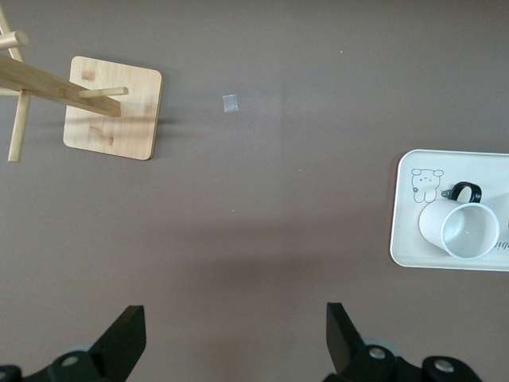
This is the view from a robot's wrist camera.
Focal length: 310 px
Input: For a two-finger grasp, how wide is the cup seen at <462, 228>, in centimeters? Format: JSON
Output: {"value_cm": 9.8}
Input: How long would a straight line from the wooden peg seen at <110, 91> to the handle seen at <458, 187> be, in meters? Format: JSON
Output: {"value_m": 0.583}
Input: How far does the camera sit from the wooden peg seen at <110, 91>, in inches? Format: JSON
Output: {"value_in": 15.5}
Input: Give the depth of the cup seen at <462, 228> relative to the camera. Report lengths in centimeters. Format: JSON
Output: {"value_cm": 57.4}
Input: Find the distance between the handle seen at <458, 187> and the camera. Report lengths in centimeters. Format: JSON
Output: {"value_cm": 54.7}
